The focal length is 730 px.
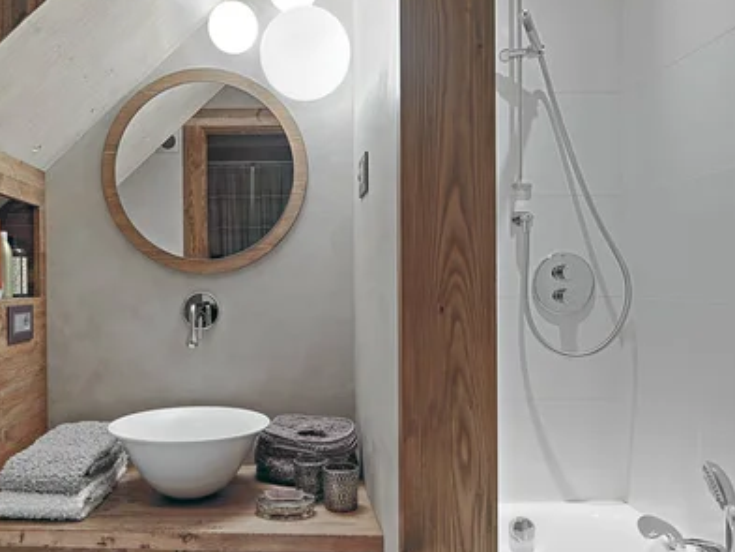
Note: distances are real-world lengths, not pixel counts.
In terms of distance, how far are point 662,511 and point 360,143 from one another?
1340 mm

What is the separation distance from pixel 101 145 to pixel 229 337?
760 millimetres

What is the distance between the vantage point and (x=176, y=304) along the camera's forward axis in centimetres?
235

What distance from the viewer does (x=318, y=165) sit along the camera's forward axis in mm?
2388

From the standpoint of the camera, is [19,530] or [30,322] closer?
[19,530]

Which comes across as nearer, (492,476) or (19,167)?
(492,476)

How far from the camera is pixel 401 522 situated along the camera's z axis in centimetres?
126

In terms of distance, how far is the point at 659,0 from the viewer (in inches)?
83.0

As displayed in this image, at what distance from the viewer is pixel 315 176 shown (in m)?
2.39

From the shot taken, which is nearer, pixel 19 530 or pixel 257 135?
pixel 19 530

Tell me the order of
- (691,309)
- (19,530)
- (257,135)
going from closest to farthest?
(19,530) < (691,309) < (257,135)

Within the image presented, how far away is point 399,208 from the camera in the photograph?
50.4 inches

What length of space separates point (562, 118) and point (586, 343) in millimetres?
688

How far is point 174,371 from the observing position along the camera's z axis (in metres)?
2.35

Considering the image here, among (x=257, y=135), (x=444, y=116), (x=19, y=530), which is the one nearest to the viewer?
(x=444, y=116)

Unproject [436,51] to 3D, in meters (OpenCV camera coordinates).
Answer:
(0.12, -0.38, 1.25)

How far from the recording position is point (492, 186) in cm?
126

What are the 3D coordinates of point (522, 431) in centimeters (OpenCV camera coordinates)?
(47, 48, 228)

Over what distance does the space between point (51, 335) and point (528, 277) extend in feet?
5.02

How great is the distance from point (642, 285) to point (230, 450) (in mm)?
1298

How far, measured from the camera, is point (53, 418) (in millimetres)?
2315

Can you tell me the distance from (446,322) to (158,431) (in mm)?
1150

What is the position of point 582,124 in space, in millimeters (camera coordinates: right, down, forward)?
(654, -464, 2301)
